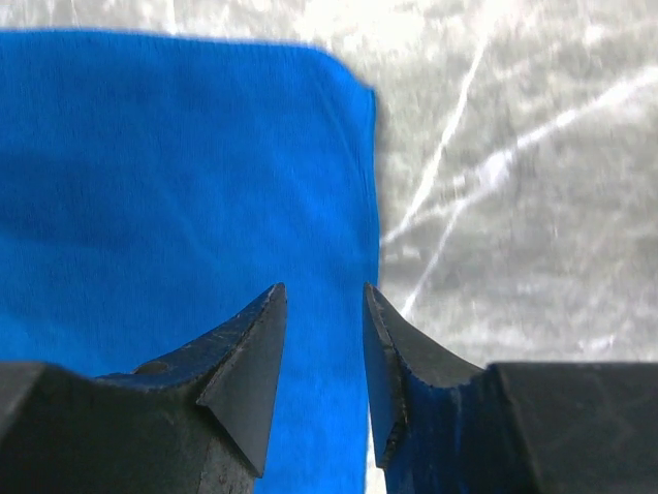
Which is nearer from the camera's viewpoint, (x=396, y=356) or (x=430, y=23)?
(x=396, y=356)

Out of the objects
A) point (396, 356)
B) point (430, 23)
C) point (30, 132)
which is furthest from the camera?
point (30, 132)

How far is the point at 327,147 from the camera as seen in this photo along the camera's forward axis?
0.620ft

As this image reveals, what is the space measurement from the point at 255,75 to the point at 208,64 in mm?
23

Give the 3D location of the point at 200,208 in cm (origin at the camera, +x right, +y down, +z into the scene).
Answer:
(-6.2, -1.9, 19.9)

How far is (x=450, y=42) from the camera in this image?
0.574 ft

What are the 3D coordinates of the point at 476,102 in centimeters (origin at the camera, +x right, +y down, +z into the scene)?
(6.6, -6.5, 18.0)

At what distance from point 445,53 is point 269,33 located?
7.9cm

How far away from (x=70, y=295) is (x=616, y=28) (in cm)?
28.8

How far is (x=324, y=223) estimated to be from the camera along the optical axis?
195mm

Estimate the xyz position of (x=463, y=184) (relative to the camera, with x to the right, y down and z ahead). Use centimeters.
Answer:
(6.3, -2.9, 18.8)

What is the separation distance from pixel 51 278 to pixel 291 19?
179 mm

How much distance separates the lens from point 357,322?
0.674 ft

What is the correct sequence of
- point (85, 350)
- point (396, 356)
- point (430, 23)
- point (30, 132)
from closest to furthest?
1. point (396, 356)
2. point (430, 23)
3. point (30, 132)
4. point (85, 350)

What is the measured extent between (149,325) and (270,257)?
0.251 feet

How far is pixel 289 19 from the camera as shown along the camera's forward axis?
0.589ft

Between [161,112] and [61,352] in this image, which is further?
[61,352]

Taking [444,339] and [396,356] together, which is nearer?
[396,356]

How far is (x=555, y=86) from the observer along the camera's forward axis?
17.5cm

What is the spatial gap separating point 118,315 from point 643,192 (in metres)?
0.265

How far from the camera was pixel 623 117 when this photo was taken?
0.175 meters

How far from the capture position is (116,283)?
0.212 m

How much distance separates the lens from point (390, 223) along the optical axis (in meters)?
0.196
